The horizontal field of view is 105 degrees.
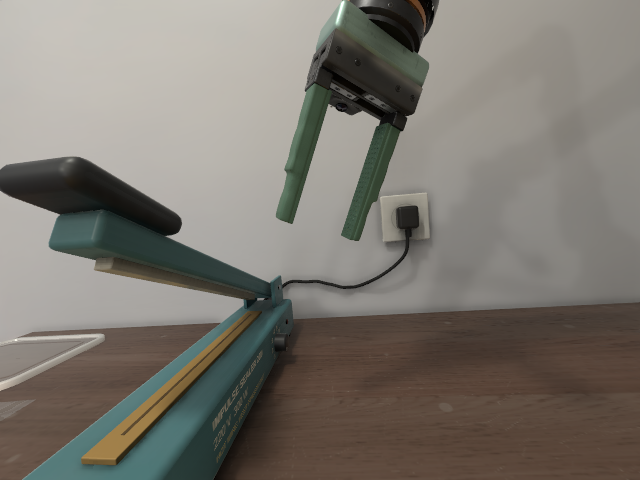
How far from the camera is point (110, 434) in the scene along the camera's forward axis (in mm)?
152

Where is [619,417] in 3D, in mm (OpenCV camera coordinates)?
(249, 147, 205)

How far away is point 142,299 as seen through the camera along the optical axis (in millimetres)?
514

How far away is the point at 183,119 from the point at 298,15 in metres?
0.29

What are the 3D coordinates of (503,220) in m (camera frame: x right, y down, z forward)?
(0.330, -0.035, 0.445)

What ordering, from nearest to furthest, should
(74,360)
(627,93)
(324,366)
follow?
(324,366), (74,360), (627,93)

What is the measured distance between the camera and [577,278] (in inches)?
17.37

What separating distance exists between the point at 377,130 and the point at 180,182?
430 millimetres

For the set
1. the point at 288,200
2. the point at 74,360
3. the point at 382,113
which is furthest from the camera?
the point at 74,360

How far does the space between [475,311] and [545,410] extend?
246 mm

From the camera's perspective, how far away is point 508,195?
1.449ft

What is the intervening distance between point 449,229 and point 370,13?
0.38 meters

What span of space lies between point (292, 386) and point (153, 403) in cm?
14.4

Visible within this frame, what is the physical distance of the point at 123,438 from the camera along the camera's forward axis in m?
0.15

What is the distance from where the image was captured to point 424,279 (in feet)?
1.52

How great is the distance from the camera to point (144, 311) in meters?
0.52

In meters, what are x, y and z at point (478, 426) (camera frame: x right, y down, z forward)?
(0.133, 0.157, 0.208)

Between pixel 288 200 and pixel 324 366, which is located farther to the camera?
pixel 324 366

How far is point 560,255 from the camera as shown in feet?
1.45

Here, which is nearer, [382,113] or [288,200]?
[288,200]

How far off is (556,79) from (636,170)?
20.7cm

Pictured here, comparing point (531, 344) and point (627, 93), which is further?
point (627, 93)

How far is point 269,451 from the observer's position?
7.90 inches
